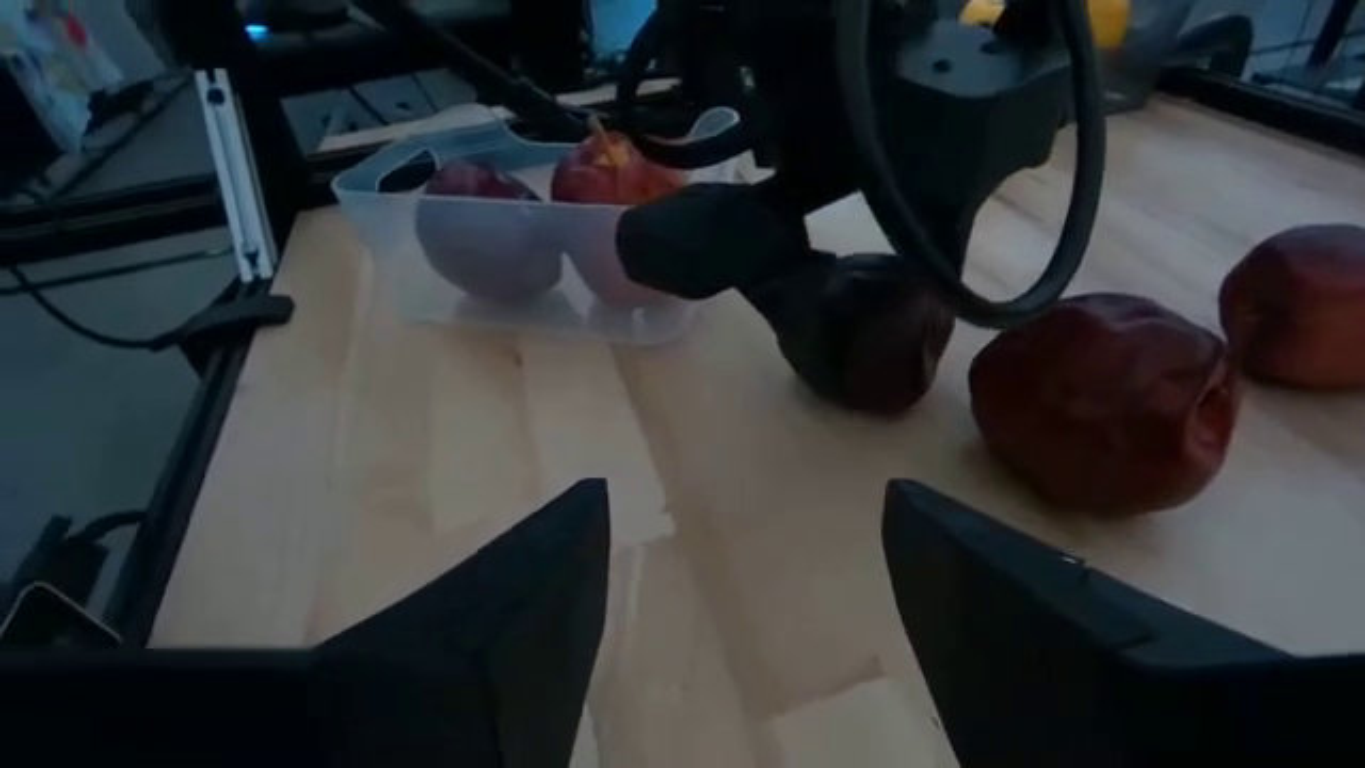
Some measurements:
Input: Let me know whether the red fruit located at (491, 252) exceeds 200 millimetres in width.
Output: nope
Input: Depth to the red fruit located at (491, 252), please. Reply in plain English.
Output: Approximately 346 millimetres.
